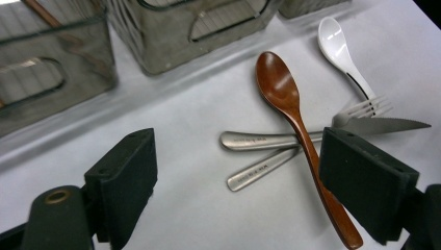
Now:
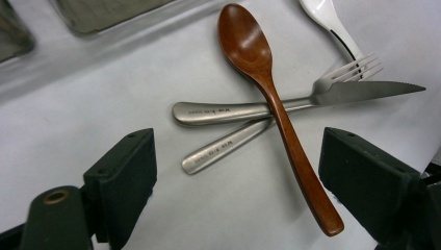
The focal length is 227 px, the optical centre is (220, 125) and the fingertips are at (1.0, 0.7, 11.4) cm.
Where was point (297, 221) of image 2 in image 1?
[322, 236]
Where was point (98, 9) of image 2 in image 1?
[163, 55]
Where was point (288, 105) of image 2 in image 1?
[313, 136]
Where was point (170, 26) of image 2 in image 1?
[217, 68]
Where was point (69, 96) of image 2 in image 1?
[141, 123]
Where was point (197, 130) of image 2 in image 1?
[239, 155]
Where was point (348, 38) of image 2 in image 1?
[362, 79]
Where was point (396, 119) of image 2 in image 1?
[406, 151]
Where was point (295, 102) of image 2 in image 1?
[319, 134]
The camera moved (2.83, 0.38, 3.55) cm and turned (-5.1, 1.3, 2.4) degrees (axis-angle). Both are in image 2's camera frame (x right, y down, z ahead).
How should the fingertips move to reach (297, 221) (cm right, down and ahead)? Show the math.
In image 1: (322, 236)
Lens distortion: small
Without the rotation = (322, 236) rotated by (5.1, -1.3, -2.4) degrees = (316, 207)
Parallax in x = 316 - 297 = 19 px
Pixels from centre = 316 - 220 = 96 px
Depth = (focal length * move right - pixels from centre * move ahead) / parallax = (227 * 2.83 - 96 * 3.55) / 19 = (642.41 - 340.8) / 19 = 301.61 / 19 = 15.9 cm
Right of the camera ~ 5.5 cm
Down from the camera ~ 6.8 cm
Offset = (right, down, depth) - fingertips = (5.5, 6.8, 15.9) - (1.0, 0.7, 11.4) = (4.5, 6.1, 4.5) cm
Would the fingertips close on that exact spot? no
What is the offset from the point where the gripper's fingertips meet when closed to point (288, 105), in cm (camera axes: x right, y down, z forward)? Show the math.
In image 1: (313, 136)
Lens distortion: small
Without the rotation = (313, 136) rotated by (5.1, -1.3, -2.4) degrees = (307, 112)
Parallax in x = 307 - 288 = 19 px
Pixels from centre = 307 - 220 = 87 px
Depth = (focal length * move right - pixels from centre * move ahead) / parallax = (227 * 2.83 - 87 * 3.55) / 19 = (642.41 - 308.85) / 19 = 333.56 / 19 = 17.6 cm
Right of the camera = (x - centre x) * depth / focal length = (288 - 220) * 17.6 / 227 = 5.3 cm
Down from the camera = (y - centre y) * depth / focal length = (105 - 125) * 17.6 / 227 = -1.6 cm
Offset = (right, down, depth) - fingertips = (5.3, -1.6, 17.6) - (1.0, 0.7, 11.4) = (4.3, -2.3, 6.2) cm
Would the fingertips close on that exact spot? no
